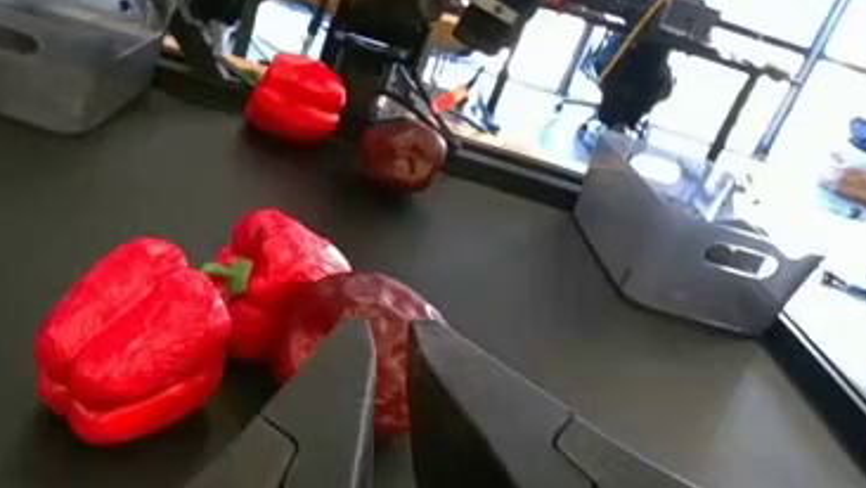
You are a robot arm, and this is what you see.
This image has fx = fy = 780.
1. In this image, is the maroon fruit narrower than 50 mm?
No.
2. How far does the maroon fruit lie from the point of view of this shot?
Approximately 634 mm.
